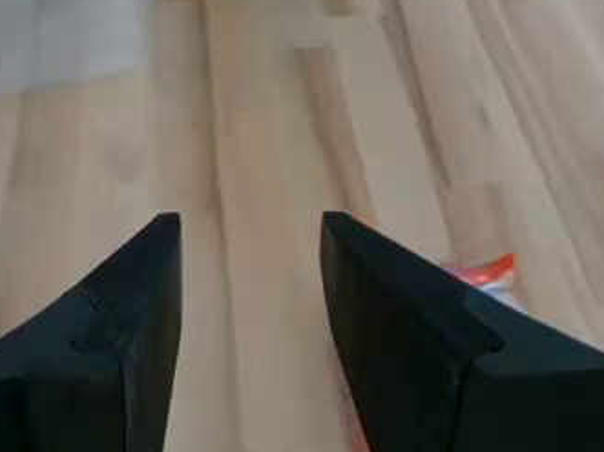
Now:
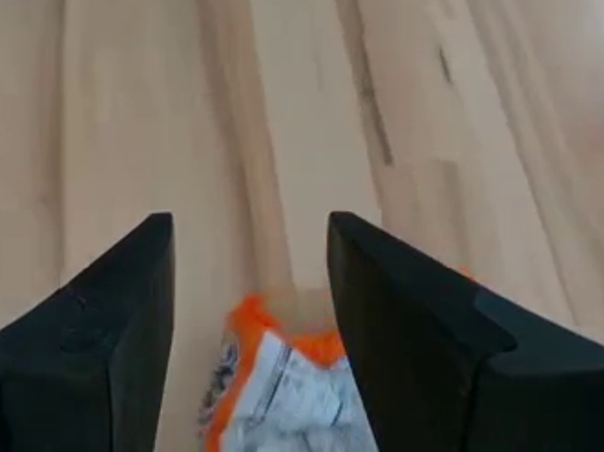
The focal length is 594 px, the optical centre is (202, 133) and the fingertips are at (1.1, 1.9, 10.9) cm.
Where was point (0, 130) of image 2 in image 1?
[174, 160]
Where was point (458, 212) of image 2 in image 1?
[502, 219]
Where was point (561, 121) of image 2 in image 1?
[574, 155]
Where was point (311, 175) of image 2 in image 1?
[393, 195]
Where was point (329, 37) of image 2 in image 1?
[399, 101]
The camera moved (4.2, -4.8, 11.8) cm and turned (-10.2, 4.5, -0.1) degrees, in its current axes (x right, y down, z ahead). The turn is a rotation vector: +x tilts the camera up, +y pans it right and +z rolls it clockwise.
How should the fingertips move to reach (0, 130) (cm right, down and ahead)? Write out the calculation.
Same point in image 1: (174, 160)
Lens distortion: small
With the camera's turn undone = (174, 160) rotated by (10.2, -4.5, 0.1) degrees = (126, 53)
Shift in x = 126 − 0 = 126 px
Pixels from centre = 126 − 202 = -76 px
Depth = (focal length × move right − pixels from centre × move ahead) / shift = (594 × 4.2 − (-76) × 11.8) / 126 = (2494.8 − (-896.8)) / 126 = 3391.6 / 126 = 26.9 cm
Right of the camera = (x − centre x) × depth / focal length = (0 − 202) × 26.9 / 594 = -9.1 cm
Down from the camera = (y − centre y) × depth / focal length = (130 − 133) × 26.9 / 594 = -0.1 cm
Offset = (right, down, depth) − fingertips = (-9.1, -0.1, 26.9) − (1.1, 1.9, 10.9) = (-10.2, -2.0, 16.0) cm
Between the fingers? no
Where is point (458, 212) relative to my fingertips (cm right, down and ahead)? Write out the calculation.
Same point in image 1: (502, 219)
Lens distortion: small
With the camera's turn undone = (502, 219) rotated by (10.2, -4.5, 0.1) degrees = (443, 112)
Shift in y = 112 − 212 = -100 px
Pixels from centre = 112 − 133 = -21 px
Depth = (focal length × move down − pixels from centre × move ahead) / shift = (594 × (-4.8) − (-21) × 11.8) / (-100) = (-2851.2 − (-247.8)) / (-100) = -2603.4 / (-100) = 26.0 cm
Right of the camera = (x − centre x) × depth / focal length = (458 − 202) × 26.0 / 594 = 11.2 cm
Down from the camera = (y − centre y) × depth / focal length = (212 − 133) × 26.0 / 594 = 3.5 cm
Offset = (right, down, depth) − fingertips = (11.2, 3.5, 26.0) − (1.1, 1.9, 10.9) = (10.1, 1.6, 15.1) cm
Between the fingers? no
